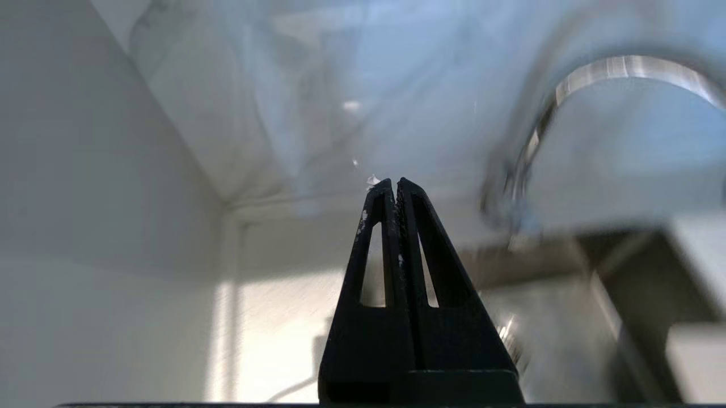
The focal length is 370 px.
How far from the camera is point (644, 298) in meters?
0.650

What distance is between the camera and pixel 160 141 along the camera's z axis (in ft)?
1.339

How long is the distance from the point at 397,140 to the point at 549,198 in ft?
0.968

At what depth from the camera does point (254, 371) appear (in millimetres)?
496

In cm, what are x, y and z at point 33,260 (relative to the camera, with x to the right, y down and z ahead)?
(-22.5, 3.6, 24.9)

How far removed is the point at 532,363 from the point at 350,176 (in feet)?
1.603

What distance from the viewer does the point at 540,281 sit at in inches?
28.75

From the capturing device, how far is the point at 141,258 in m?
0.355

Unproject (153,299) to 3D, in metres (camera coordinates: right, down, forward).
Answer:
(-0.210, 0.092, 0.366)

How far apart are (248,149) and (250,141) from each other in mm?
15

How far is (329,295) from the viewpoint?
21.75 inches

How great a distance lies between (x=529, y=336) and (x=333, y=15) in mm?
659

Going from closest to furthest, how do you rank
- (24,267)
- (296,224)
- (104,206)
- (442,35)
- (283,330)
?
(24,267) < (104,206) < (442,35) < (283,330) < (296,224)

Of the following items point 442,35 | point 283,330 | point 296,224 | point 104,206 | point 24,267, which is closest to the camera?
point 24,267

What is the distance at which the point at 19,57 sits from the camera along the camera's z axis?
25.8 centimetres

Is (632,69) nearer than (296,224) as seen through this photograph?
Yes

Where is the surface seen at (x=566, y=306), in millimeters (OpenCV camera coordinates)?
(405, 199, 729)

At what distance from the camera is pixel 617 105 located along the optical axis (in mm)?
514

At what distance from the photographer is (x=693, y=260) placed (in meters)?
0.547

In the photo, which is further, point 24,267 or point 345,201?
point 345,201

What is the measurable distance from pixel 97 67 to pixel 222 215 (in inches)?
10.93

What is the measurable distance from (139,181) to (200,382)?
0.778 ft

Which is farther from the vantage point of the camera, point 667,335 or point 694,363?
point 667,335
